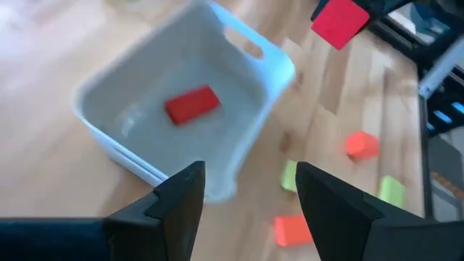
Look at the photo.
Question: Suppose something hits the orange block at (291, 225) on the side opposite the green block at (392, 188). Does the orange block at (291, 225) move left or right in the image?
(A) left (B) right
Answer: B

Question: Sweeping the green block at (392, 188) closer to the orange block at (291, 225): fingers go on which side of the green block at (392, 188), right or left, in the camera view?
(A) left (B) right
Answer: B

